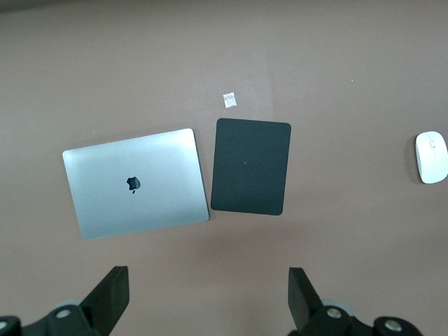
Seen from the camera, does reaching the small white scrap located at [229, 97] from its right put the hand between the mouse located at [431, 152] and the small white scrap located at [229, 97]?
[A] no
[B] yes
B
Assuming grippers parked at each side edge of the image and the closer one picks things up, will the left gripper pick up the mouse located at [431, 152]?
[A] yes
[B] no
B
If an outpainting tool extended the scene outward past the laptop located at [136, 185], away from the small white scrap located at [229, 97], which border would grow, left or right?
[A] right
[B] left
B
